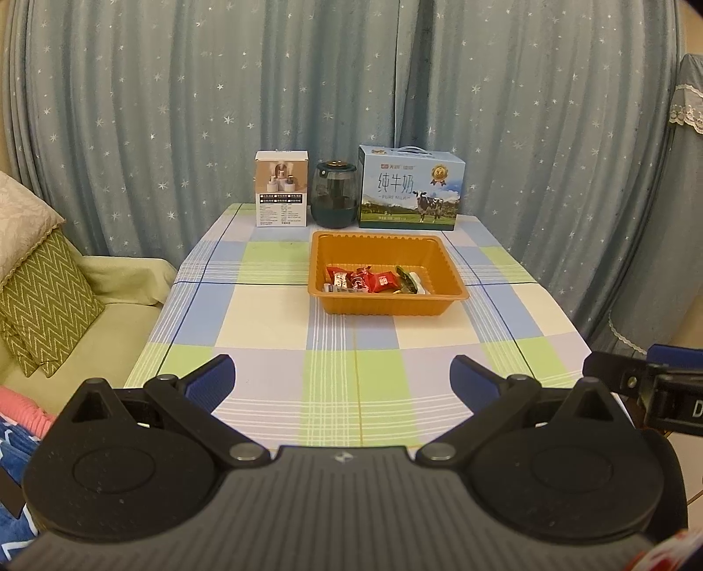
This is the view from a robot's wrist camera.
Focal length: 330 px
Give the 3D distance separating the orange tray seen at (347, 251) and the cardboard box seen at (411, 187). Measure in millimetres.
279
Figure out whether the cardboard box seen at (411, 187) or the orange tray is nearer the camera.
orange tray
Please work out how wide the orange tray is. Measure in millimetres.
274
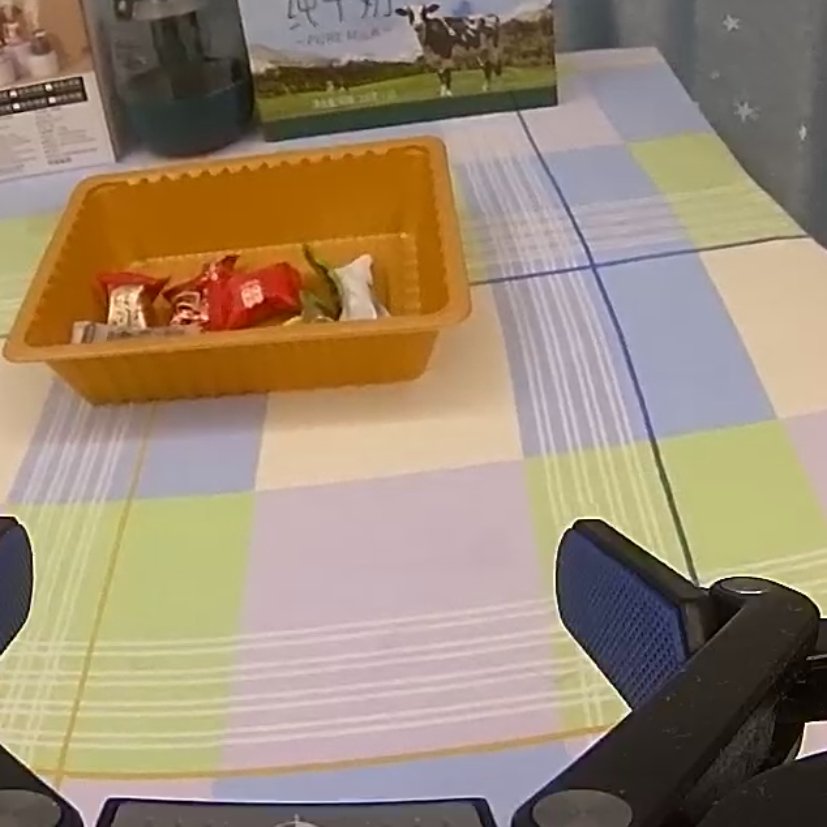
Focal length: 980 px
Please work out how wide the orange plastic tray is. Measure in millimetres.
272
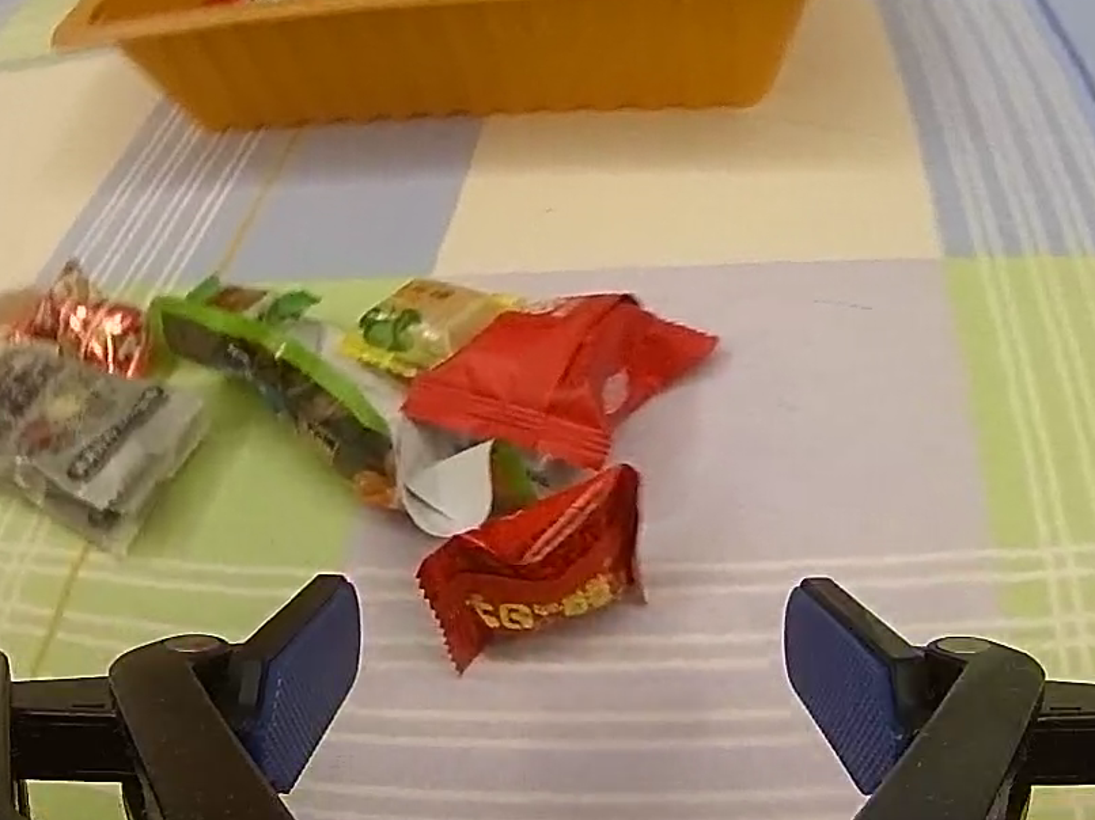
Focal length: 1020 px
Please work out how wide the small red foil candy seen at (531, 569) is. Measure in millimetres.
23
